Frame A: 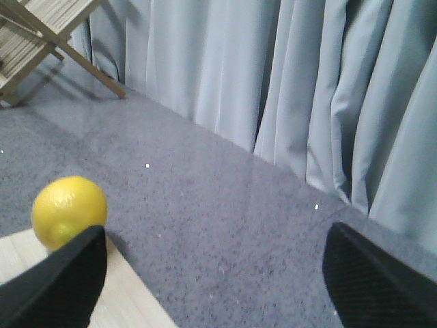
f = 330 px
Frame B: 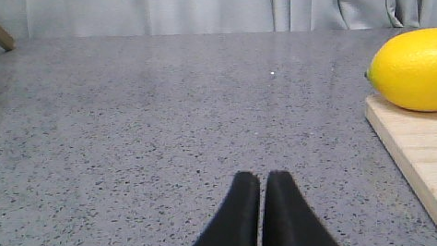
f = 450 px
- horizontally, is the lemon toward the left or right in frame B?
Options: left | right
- right
